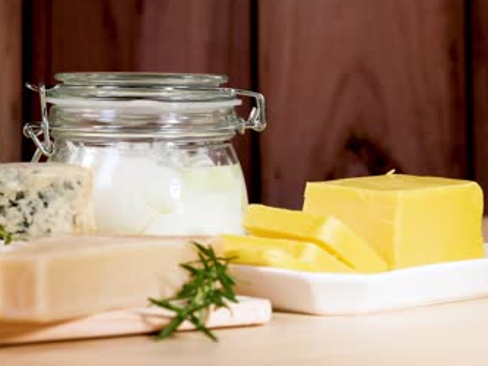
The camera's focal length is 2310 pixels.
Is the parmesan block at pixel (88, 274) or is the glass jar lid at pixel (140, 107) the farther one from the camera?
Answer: Of the parmesan block at pixel (88, 274) and the glass jar lid at pixel (140, 107), the one with the larger depth is the glass jar lid.
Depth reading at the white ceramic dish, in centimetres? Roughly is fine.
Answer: The depth of the white ceramic dish is 129 cm.
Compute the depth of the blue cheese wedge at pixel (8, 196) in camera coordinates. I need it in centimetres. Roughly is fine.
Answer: The camera is separated from the blue cheese wedge at pixel (8, 196) by 133 cm.
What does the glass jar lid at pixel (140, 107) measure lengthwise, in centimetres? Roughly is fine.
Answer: The object referred to as the glass jar lid at pixel (140, 107) is roughly 15 cm long.
